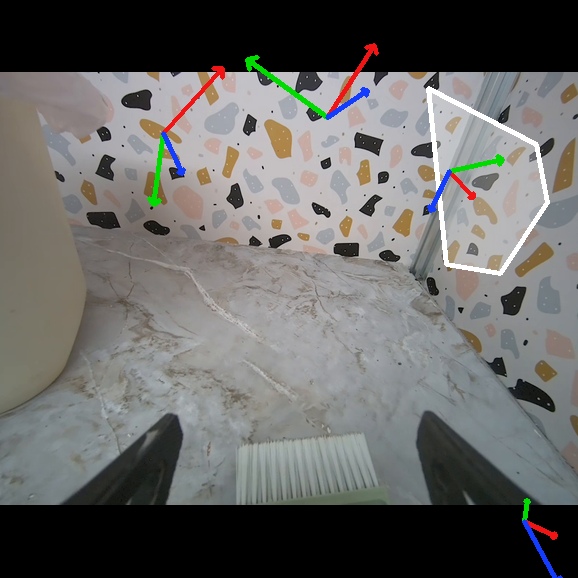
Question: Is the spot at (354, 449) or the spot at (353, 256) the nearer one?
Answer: spot at (354, 449)

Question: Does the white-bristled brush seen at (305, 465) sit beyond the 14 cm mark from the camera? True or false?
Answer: True.

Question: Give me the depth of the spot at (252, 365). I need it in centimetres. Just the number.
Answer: 25.8

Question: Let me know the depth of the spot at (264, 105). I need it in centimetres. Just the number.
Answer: 40.7

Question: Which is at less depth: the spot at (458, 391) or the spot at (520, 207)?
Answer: spot at (458, 391)

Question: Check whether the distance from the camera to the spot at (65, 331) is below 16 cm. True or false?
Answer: False.

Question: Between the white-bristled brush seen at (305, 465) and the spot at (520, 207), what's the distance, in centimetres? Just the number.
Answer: 42.9

